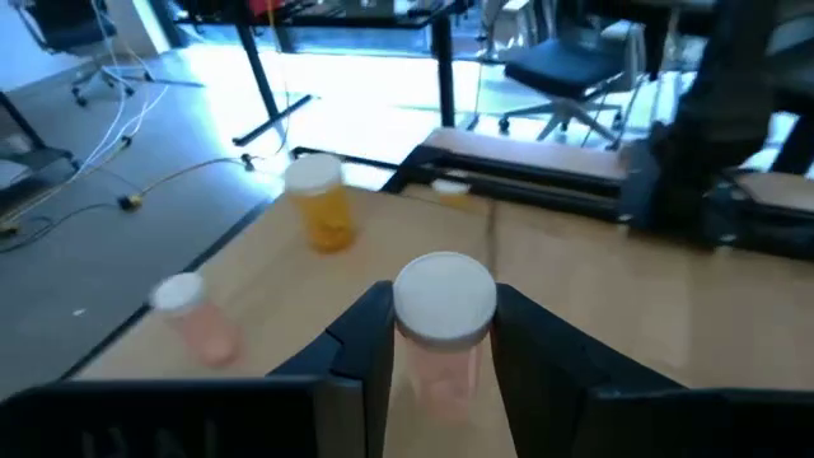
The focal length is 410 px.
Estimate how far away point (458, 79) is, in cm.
264.6
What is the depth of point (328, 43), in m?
3.612
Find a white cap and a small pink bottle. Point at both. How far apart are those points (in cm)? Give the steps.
White cap: at (314, 171), depth ≈ 29.7 cm
Small pink bottle: at (179, 300), depth ≈ 22.3 cm
Gap across the image ≈ 9.9 cm
Depth gap = 29.7 - 22.3 = 7.4 cm
Distance = sqrt(gap across the image^2 + depth gap^2) = sqrt(9.9^2 + 7.4^2) = 12.4 cm
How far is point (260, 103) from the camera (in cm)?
331.1
